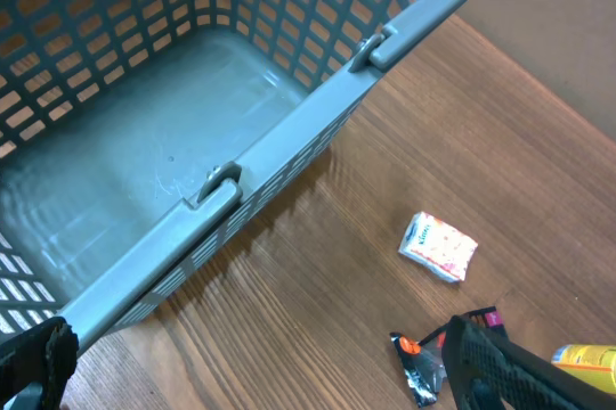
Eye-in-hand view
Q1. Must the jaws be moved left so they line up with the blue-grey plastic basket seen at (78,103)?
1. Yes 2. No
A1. 1.

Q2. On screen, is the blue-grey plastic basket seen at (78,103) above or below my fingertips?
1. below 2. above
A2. 2.

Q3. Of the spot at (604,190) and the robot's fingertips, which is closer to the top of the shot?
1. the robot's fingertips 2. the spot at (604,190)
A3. 2.

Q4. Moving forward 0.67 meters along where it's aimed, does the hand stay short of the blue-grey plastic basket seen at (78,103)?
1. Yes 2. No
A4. 2.

